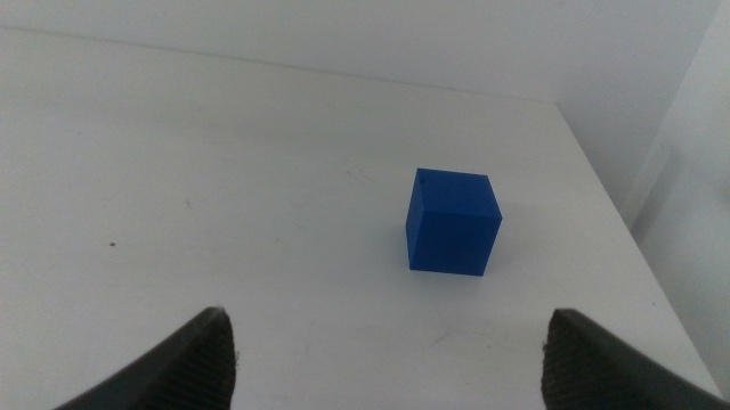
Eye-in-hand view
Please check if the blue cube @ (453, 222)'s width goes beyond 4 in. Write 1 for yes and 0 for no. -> 0
